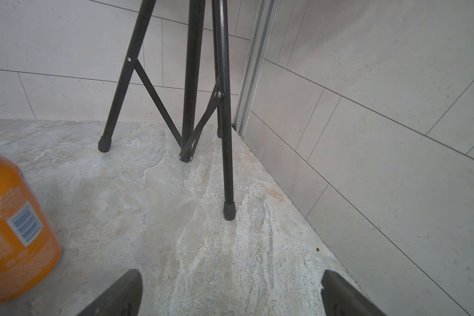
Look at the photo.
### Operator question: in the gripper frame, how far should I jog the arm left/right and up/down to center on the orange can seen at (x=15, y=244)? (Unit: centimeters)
Aligning the claw with the orange can seen at (x=15, y=244) in the gripper's frame takes 16.4 cm left and 2.1 cm down.

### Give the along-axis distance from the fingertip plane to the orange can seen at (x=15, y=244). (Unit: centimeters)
The gripper's remaining advance to be level with the orange can seen at (x=15, y=244) is 4.0 cm.

